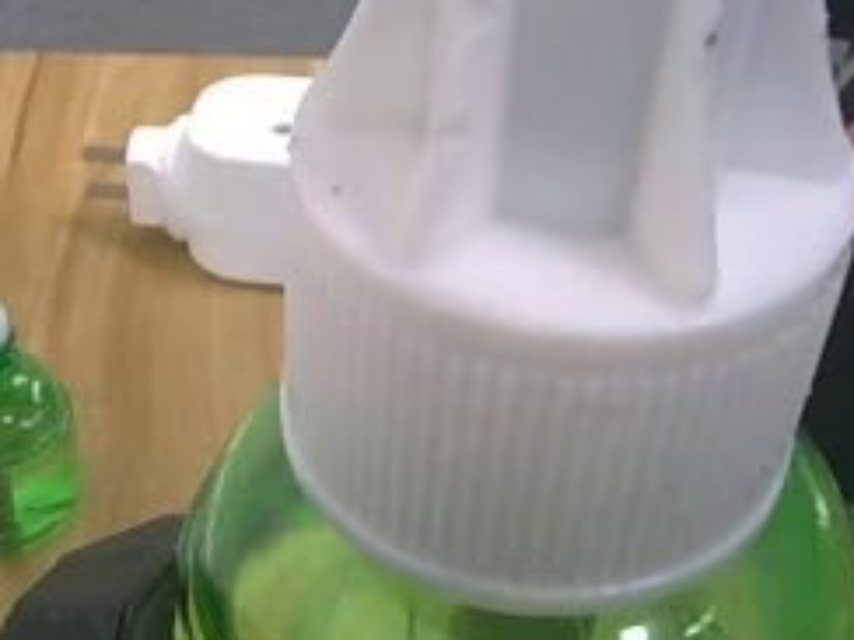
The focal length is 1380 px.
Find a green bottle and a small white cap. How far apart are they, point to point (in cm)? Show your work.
Green bottle: at (526, 627), depth: about 6.6 cm
Small white cap: at (575, 166), depth: about 5.7 cm
Difference across the image: about 2.0 cm
Depth difference = 6.6 - 5.7 = 0.9 cm
Straight-line distance = sqrt(difference across the image^2 + depth difference^2) = sqrt(2.0^2 + 0.9^2) = 2.2 cm
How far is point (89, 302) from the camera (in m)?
0.384
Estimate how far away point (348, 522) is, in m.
0.066
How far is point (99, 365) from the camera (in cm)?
36.4
